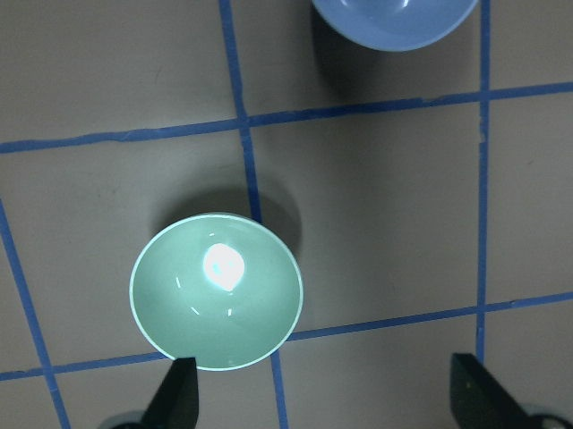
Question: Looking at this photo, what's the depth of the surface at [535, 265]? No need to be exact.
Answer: 47 cm

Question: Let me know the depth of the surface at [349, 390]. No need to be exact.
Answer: 49 cm

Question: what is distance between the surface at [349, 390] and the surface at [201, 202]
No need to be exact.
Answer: 28 cm

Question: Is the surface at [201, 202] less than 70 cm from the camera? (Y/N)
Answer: Y

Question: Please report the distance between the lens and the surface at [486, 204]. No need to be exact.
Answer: 45 cm

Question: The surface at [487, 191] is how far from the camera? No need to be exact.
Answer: 44 cm

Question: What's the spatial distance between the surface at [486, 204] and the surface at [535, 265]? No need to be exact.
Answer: 10 cm

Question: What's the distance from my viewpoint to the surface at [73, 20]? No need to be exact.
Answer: 37 cm

